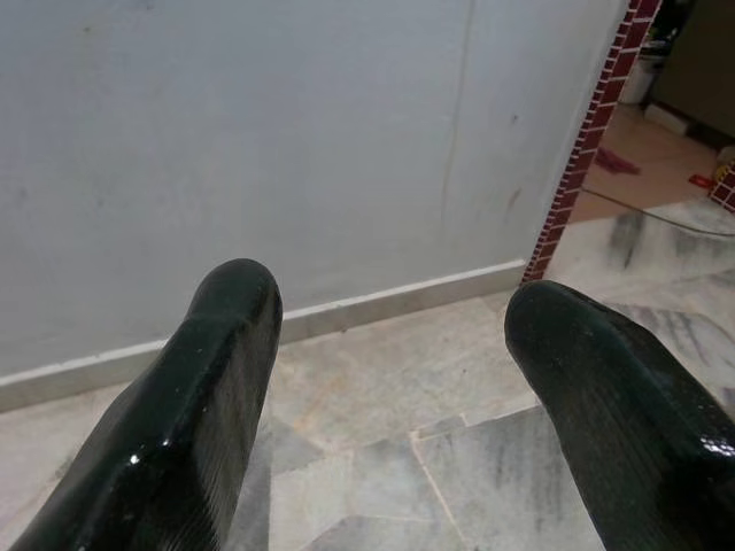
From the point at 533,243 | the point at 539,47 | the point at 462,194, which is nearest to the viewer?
the point at 539,47

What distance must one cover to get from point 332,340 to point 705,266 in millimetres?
1085

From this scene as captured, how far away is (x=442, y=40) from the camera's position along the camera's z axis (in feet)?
2.473

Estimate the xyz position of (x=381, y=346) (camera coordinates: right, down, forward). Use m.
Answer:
(0.028, 0.165, 1.071)

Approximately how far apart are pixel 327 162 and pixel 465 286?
0.516m

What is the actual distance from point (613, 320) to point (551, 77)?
3.025 ft

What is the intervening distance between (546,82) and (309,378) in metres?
0.755

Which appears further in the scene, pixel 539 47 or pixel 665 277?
pixel 665 277

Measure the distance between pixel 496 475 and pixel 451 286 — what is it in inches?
17.46

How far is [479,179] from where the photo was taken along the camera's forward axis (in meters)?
0.959

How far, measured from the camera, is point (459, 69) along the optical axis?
0.795m

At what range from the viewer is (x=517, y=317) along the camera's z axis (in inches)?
4.08

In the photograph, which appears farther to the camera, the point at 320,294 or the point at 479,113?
the point at 320,294

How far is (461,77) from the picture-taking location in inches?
31.66

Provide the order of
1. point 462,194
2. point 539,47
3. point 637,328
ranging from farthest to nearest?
point 462,194 → point 539,47 → point 637,328

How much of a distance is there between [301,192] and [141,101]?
28.5cm

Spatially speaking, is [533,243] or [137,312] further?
[533,243]

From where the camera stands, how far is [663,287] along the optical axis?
1.253 m

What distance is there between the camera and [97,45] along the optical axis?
1.956 feet

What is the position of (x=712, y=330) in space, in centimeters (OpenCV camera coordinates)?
(85.2, 13.8, 114.6)

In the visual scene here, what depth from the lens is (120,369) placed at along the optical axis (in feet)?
3.086

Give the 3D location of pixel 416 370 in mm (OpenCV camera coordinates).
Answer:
(103, 211, 1026)

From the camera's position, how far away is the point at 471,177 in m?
0.945
